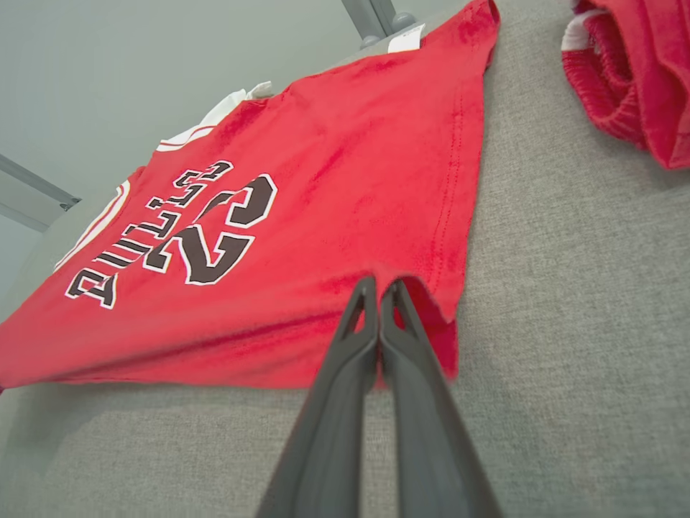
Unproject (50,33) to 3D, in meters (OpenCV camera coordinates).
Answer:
(-0.509, -0.390, 0.605)

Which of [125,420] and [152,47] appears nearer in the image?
[125,420]

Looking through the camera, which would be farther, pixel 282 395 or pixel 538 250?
pixel 282 395

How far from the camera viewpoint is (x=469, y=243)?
160 millimetres

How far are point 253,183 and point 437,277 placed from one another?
0.533 feet

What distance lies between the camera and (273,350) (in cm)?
17.7

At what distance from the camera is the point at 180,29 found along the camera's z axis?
0.59 metres

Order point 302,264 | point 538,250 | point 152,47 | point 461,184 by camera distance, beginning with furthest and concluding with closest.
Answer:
point 152,47
point 302,264
point 461,184
point 538,250

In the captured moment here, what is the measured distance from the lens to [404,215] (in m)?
0.18

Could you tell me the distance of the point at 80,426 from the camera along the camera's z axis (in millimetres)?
247

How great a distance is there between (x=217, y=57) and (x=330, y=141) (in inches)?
20.80

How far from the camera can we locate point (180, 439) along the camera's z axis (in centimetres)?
19.7

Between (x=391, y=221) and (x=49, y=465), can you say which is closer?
(x=391, y=221)

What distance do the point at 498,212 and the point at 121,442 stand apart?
25.6 centimetres

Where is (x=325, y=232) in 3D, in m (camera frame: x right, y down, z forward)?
(-0.011, -0.015, 0.198)

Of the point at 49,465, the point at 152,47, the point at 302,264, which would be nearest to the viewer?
the point at 302,264

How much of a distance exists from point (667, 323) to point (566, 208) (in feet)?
0.19

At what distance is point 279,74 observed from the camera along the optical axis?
2.134 feet

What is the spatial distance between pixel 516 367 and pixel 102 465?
25.1 cm

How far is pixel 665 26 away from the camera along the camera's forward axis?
11.2 cm

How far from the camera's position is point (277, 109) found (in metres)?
0.31

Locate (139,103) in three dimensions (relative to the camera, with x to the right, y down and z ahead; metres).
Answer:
(-0.417, -0.314, 0.725)

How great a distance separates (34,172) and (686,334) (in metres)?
1.25
